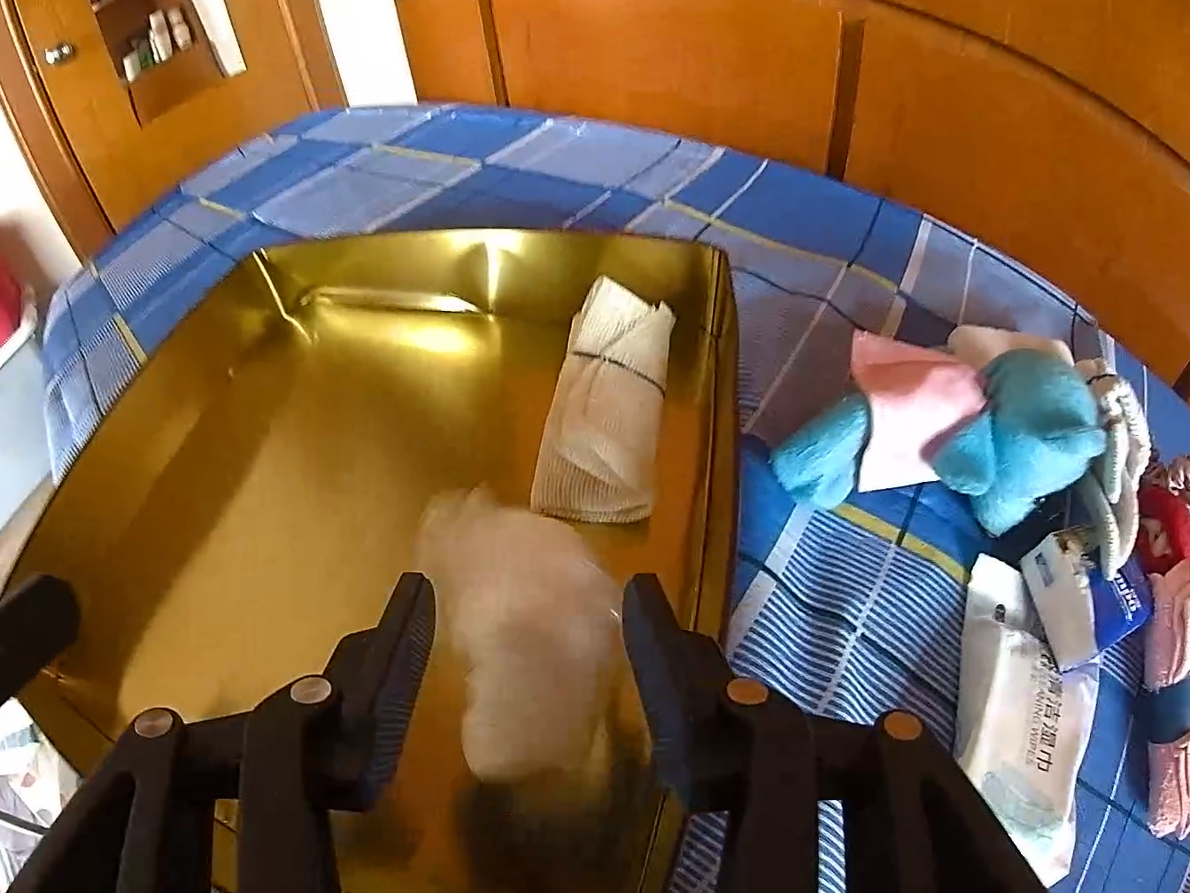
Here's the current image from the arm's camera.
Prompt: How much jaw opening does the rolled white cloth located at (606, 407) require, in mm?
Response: 42 millimeters

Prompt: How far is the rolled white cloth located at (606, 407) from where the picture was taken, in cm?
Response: About 19.6 centimeters.

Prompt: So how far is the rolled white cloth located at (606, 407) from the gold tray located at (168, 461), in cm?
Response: approx 23.5 centimeters

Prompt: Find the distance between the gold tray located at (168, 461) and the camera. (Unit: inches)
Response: 10.0 inches.

